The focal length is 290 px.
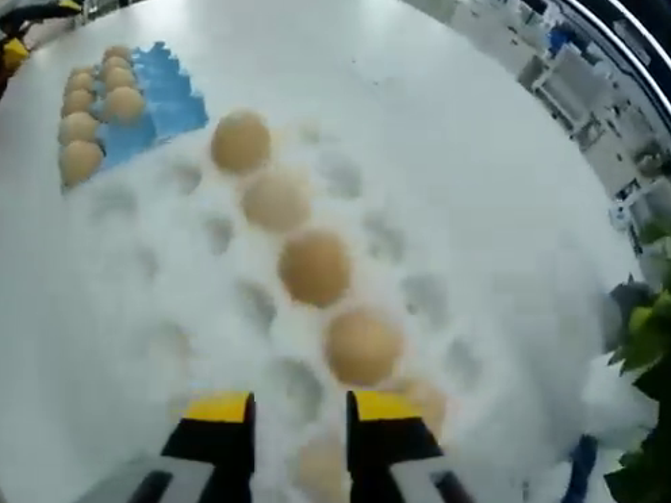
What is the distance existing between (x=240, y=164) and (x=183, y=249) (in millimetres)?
67

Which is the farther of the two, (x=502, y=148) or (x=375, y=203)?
(x=502, y=148)

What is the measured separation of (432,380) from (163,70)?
378 millimetres

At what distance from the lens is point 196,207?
0.160 meters

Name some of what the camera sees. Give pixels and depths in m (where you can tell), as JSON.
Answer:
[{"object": "plant", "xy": [663, 372]}, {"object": "egg", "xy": [322, 471], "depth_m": 0.109}, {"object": "white tray", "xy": [135, 330], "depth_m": 0.124}]

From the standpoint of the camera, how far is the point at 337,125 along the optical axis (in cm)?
23.1

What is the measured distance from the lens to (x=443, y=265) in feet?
0.637

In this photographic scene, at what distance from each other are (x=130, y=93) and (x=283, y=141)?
147 millimetres

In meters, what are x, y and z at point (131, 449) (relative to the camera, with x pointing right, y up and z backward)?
(-0.126, -0.129, -0.114)

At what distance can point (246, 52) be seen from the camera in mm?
309

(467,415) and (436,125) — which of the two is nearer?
(467,415)

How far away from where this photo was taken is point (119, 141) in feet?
0.565

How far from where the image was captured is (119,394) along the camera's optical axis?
0.110 metres

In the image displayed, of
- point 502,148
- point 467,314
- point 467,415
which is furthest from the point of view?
point 502,148

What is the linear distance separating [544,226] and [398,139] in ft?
0.733

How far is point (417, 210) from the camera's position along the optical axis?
245 mm

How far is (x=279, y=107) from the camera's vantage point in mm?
265

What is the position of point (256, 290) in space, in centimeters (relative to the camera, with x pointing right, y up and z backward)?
(-4.2, -2.1, -14.7)
